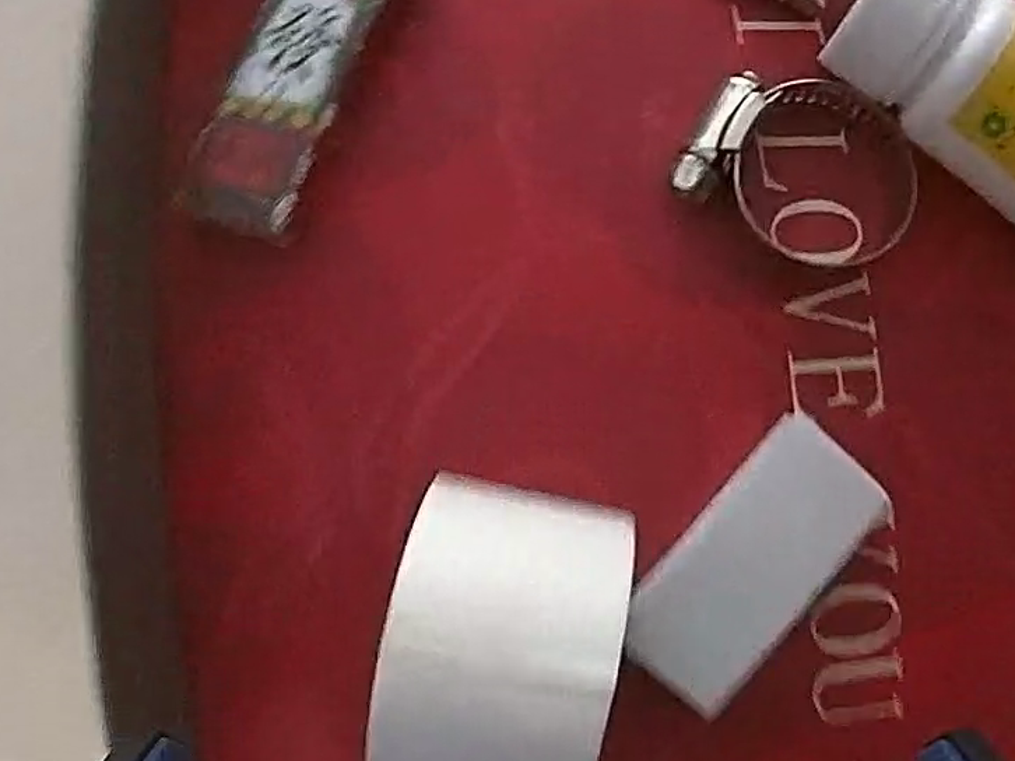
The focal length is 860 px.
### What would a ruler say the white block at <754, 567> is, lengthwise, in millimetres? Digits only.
53

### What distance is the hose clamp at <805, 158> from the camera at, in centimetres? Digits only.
15.3

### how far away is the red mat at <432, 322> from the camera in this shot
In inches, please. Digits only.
6.2

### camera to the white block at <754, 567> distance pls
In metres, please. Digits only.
0.150

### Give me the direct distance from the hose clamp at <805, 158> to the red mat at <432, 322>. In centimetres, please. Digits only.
7.9

